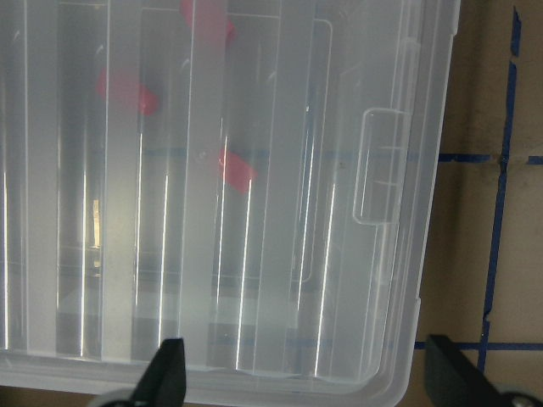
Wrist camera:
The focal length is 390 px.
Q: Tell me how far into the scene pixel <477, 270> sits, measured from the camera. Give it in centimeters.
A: The camera is 48.6 cm from pixel <477, 270>.
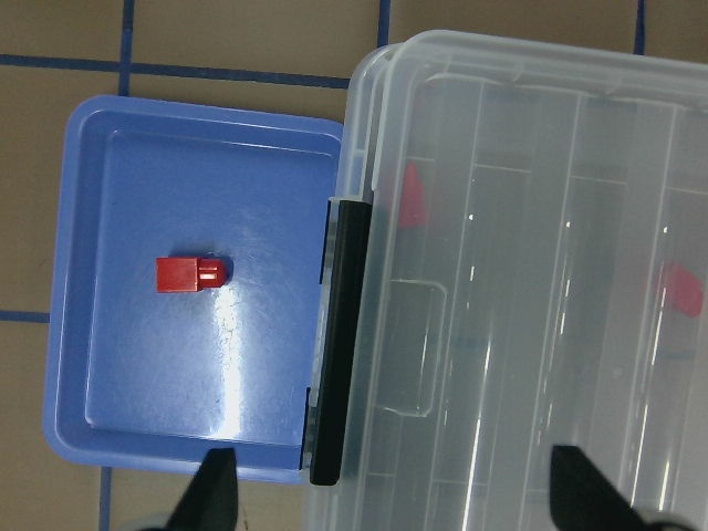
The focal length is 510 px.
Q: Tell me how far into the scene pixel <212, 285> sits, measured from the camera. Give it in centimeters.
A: The camera is 46.8 cm from pixel <212, 285>.
